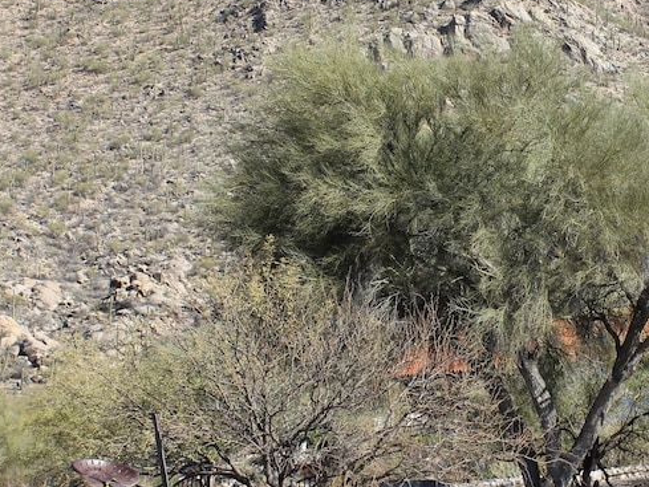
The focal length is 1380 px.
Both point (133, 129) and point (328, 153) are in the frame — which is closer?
point (328, 153)

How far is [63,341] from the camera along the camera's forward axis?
3765 cm

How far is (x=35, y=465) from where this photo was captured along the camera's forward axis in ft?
96.8

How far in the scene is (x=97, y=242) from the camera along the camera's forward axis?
46.2 meters

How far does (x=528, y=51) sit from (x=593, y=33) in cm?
3709

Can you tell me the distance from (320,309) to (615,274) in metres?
4.95

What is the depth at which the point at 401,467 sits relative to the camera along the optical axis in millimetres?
18727

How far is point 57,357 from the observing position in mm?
24082

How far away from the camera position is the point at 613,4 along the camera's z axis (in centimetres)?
6795

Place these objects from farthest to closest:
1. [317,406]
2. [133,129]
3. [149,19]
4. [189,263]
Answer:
1. [149,19]
2. [133,129]
3. [189,263]
4. [317,406]

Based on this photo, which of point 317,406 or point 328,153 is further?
point 328,153

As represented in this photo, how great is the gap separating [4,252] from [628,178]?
29366 millimetres

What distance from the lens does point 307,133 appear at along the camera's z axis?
22.3 meters

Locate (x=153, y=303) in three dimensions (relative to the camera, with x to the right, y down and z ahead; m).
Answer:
(-4.75, 1.65, 39.92)

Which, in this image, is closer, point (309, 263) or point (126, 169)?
point (309, 263)

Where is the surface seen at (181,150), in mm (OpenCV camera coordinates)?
(-5043, -3327, 50119)

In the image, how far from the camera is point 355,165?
21613mm

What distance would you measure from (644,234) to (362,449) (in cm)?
558

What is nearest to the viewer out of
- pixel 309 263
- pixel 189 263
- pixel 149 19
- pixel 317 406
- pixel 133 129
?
pixel 317 406

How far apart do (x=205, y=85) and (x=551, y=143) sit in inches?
1399

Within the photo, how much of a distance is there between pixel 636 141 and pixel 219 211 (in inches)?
275

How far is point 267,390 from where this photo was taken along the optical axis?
17.5 meters

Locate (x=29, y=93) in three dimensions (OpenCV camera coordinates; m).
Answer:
(-11.79, -6.10, 57.58)
